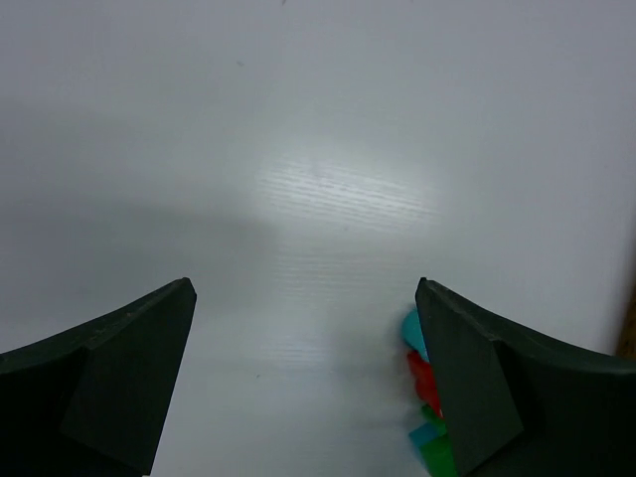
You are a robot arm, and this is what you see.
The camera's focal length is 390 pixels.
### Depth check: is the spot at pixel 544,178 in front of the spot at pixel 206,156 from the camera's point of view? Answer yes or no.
No

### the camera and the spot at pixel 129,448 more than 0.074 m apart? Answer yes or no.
Yes

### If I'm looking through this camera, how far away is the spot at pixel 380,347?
Roughly 0.341 m

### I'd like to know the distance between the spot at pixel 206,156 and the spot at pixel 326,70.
Roughly 0.110 m

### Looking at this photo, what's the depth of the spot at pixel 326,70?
Roughly 0.291 m

